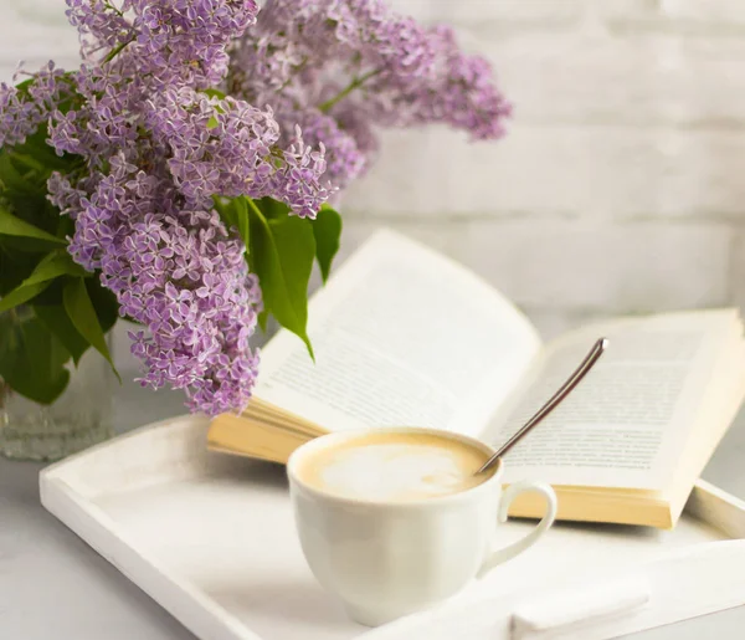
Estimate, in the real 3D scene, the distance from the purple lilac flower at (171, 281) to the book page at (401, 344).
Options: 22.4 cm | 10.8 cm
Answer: 22.4 cm
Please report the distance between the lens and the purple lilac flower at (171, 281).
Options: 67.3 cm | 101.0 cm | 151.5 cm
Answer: 67.3 cm
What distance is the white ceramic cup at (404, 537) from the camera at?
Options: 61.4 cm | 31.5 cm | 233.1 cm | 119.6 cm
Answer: 61.4 cm
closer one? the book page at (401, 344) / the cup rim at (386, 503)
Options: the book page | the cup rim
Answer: the cup rim
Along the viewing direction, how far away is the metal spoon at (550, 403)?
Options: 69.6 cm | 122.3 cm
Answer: 69.6 cm
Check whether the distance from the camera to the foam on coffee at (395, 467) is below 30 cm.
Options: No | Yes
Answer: No
